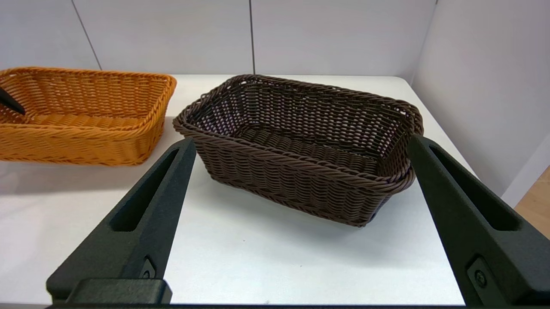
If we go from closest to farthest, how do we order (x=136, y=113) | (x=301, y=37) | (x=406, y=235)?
(x=406, y=235), (x=136, y=113), (x=301, y=37)

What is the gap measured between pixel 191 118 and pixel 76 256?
0.294 meters

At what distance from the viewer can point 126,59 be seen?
0.634 metres

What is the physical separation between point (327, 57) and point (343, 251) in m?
0.453

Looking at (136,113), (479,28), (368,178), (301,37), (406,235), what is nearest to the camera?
(368,178)

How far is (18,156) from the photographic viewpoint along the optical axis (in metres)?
0.363

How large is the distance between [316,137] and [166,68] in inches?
16.79

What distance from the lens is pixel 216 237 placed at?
11.75 inches

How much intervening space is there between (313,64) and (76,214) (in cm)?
51.4

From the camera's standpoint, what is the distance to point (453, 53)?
0.473 meters

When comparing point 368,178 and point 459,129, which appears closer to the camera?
point 368,178

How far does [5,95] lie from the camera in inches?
16.18

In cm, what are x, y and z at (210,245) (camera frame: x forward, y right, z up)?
(29.2, -6.8, -9.4)

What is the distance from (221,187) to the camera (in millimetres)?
356

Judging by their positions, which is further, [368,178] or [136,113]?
[136,113]

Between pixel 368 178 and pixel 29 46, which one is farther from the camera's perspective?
pixel 29 46

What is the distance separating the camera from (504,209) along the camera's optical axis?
81 millimetres

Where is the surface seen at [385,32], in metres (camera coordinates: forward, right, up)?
(0.568, 0.227, 0.254)

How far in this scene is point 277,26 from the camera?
0.571 metres

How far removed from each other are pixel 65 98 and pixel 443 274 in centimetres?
60.6

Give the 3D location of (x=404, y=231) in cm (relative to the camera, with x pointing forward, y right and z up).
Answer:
(30.1, 14.0, -8.2)

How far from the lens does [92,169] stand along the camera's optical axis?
38.9 centimetres

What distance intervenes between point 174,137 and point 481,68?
0.479 m
